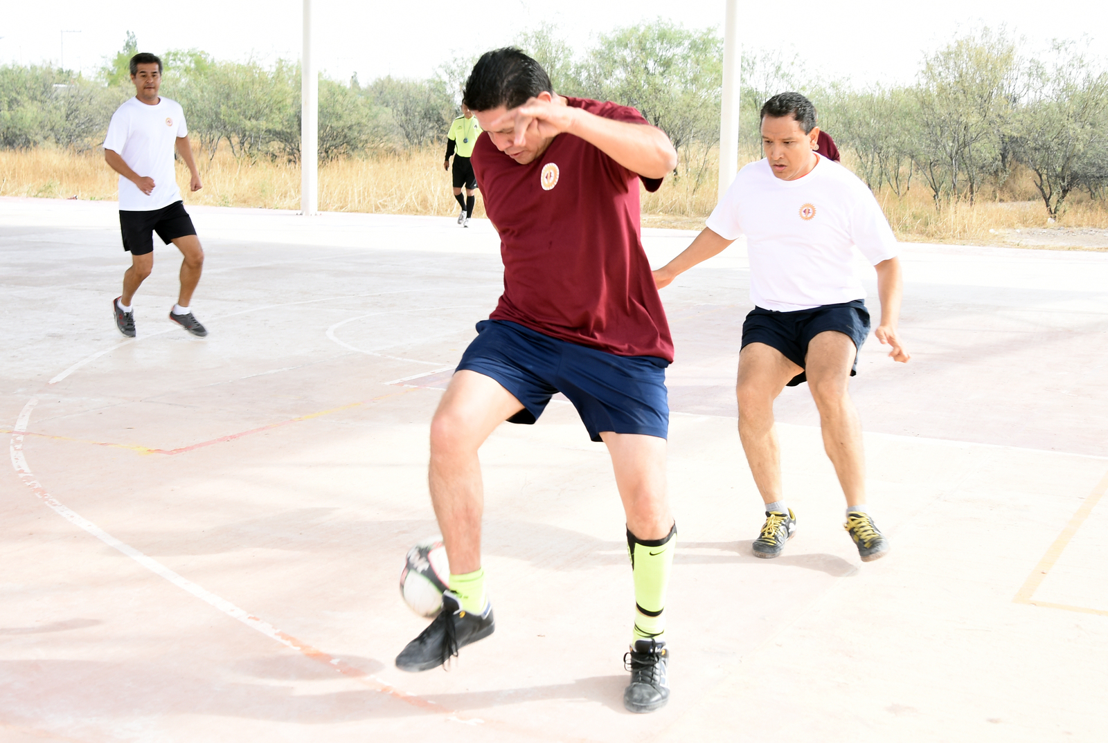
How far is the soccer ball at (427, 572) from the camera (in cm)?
320.1
